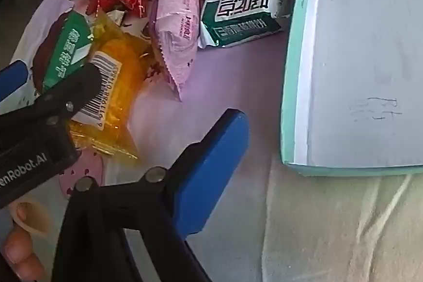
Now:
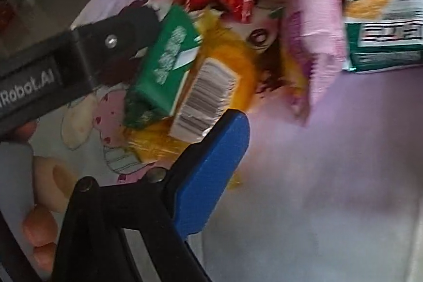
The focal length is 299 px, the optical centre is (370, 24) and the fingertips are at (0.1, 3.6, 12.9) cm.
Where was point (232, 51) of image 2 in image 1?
[117, 43]
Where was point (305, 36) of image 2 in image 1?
[158, 19]
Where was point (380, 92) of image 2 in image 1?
[241, 62]
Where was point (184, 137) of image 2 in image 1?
[86, 120]
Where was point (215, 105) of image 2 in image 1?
[101, 90]
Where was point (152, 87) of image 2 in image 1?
[55, 81]
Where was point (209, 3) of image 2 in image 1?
[115, 5]
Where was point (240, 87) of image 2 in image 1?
[121, 73]
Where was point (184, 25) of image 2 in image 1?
[78, 26]
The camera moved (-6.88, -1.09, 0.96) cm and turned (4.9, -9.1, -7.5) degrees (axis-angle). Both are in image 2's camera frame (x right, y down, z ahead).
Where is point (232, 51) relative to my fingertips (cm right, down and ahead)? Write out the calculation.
In image 1: (117, 43)
Lens distortion: too large to triangulate
Depth by eye ≈ 16.9 cm
Right of the camera ≈ -8.5 cm
Down from the camera ≈ 1.7 cm
Offset = (right, down, depth) - fingertips = (-8.5, 1.7, 16.9) - (0.1, 3.6, 12.9) = (-8.6, -1.9, 4.0) cm
If I closed now, would that point be between the fingertips? no
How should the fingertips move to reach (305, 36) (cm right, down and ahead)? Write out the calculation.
In image 1: (158, 19)
Lens distortion: too large to triangulate
Depth by eye ≈ 15.8 cm
Right of the camera = (x - centre x) × depth / focal length = (305 - 370) × 15.8 / 299 = -3.4 cm
Down from the camera = (y - centre y) × depth / focal length = (36 - 24) × 15.8 / 299 = 0.6 cm
Offset = (right, down, depth) - fingertips = (-3.4, 0.6, 15.8) - (0.1, 3.6, 12.9) = (-3.5, -3.0, 2.9) cm
If I closed now, would that point be between the fingertips? no
